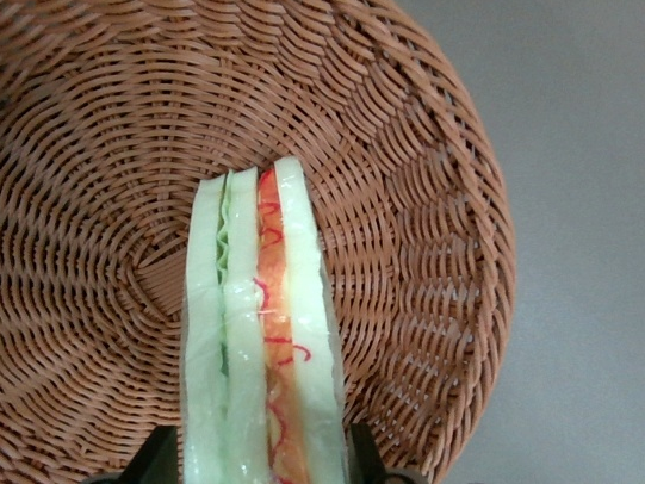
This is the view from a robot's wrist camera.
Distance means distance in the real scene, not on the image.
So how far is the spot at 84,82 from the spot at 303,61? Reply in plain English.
The spot at 303,61 lies at a distance from the spot at 84,82 of about 96 mm.
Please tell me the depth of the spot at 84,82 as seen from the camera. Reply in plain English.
The spot at 84,82 lies at roughly 205 mm from the camera.
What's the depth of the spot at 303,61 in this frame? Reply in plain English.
Relative to the camera, the spot at 303,61 sits at a depth of 202 mm.
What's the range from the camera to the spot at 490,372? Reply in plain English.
The camera is separated from the spot at 490,372 by 197 mm.
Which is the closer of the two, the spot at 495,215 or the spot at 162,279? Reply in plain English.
Between the spot at 495,215 and the spot at 162,279, the one more in the foreground is the spot at 495,215.
